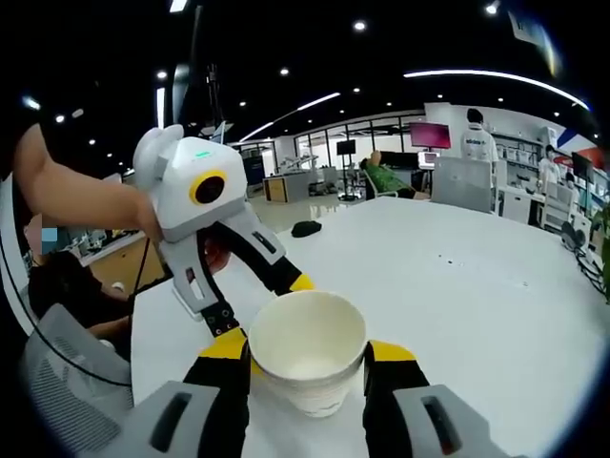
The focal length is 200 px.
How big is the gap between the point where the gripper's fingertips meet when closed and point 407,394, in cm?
8.2

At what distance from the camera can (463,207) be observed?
1.04 metres

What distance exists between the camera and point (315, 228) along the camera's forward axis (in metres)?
0.63

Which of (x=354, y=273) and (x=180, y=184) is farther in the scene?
(x=354, y=273)

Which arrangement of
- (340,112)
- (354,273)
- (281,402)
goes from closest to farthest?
(281,402)
(354,273)
(340,112)

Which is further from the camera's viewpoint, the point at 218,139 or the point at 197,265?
the point at 218,139

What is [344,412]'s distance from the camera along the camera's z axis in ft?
0.48

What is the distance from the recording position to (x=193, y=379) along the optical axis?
0.06 m

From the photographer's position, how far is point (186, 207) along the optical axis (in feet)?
0.40

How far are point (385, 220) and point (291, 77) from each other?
3751 millimetres

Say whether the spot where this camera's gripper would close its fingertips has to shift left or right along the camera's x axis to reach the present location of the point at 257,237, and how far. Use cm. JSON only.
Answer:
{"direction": "left", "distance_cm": 5.5}

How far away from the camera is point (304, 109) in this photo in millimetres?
4190

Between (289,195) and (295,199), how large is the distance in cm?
22.9

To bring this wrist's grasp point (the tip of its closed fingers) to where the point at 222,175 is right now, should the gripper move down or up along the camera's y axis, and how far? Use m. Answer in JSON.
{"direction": "up", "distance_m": 0.104}

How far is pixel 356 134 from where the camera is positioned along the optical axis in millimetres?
4934

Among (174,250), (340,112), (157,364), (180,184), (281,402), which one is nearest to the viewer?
(180,184)

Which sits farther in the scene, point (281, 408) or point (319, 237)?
point (319, 237)

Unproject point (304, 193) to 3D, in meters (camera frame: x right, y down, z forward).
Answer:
(-0.043, -1.342, 5.103)

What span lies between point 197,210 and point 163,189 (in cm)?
3.2

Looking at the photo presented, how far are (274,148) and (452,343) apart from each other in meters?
6.04

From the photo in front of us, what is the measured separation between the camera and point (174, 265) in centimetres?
13.7

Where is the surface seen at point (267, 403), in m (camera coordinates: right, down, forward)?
(-0.042, 0.171, 0.164)

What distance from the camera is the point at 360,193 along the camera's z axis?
4.76m

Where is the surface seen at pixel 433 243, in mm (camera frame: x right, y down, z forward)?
(337, -3, 457)

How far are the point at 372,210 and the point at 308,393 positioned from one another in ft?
2.67

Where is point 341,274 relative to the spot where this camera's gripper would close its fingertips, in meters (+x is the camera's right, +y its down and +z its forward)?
(0.059, 0.003, 0.264)

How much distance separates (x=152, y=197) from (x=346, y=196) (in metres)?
4.97
